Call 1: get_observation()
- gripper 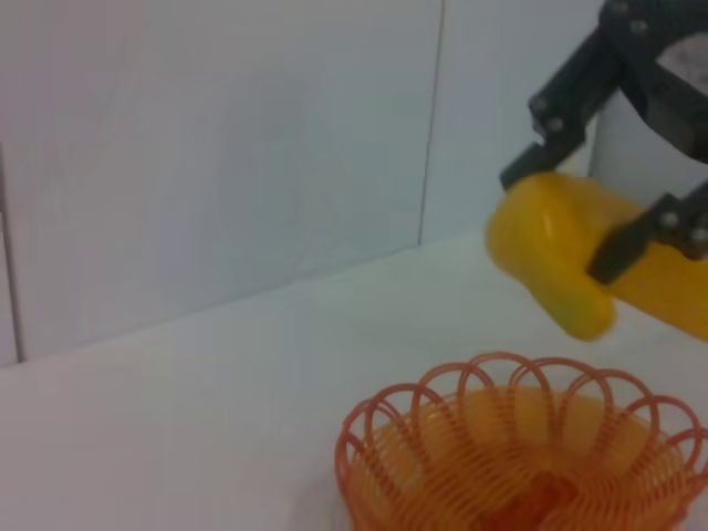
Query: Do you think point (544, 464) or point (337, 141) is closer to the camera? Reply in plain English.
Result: Point (544, 464).
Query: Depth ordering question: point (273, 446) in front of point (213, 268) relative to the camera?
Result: yes
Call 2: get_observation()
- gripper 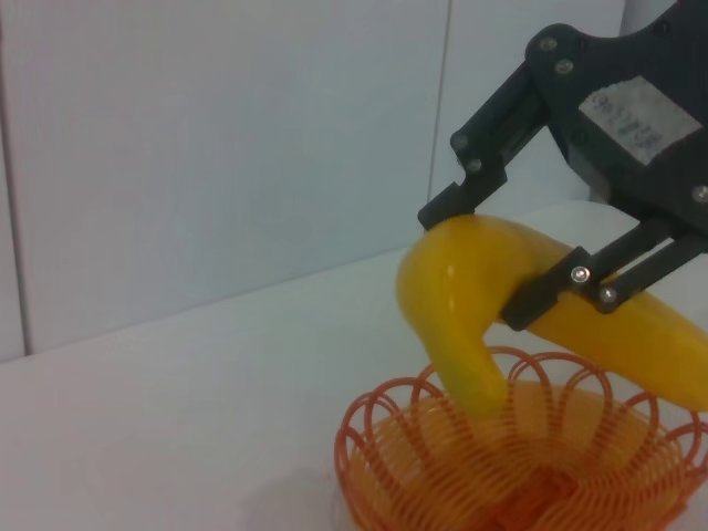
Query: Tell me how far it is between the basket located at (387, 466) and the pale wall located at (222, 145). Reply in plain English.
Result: Close to 269 millimetres.
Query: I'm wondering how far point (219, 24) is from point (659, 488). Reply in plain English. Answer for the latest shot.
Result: Best guess: 358 millimetres.
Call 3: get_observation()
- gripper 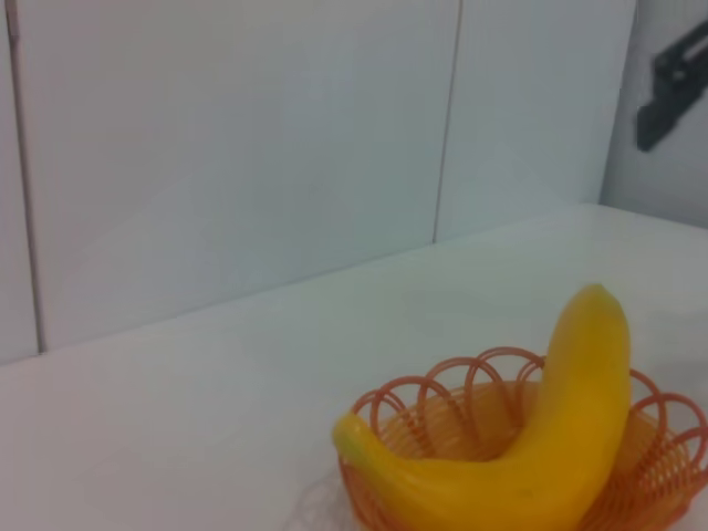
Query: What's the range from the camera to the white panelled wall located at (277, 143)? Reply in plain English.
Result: Roughly 494 millimetres.
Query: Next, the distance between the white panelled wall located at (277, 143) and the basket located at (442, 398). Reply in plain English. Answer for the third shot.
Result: Roughly 254 millimetres.
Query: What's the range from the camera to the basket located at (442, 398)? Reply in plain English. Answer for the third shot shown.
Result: It's about 314 millimetres away.
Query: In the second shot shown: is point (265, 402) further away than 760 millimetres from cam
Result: no
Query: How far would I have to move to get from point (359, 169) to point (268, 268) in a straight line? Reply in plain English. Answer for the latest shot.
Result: Looks like 116 millimetres.
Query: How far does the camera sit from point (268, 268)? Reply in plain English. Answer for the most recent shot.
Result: I'd say 527 millimetres.
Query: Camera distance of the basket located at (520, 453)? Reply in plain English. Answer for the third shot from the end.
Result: I'd estimate 318 millimetres.
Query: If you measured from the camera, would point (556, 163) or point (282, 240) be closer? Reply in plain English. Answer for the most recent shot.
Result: Point (282, 240) sits closer.
